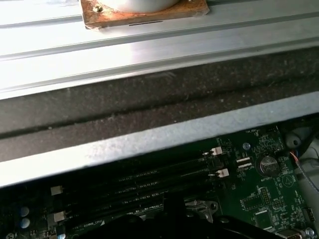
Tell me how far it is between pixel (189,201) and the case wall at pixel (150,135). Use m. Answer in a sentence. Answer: I'd say 0.159 metres.
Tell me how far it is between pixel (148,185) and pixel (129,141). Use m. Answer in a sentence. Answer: I'd say 0.148 metres.
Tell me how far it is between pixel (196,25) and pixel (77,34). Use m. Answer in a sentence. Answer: I'd say 0.150 metres.
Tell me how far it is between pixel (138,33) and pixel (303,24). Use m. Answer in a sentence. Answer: I'd say 0.235 metres.
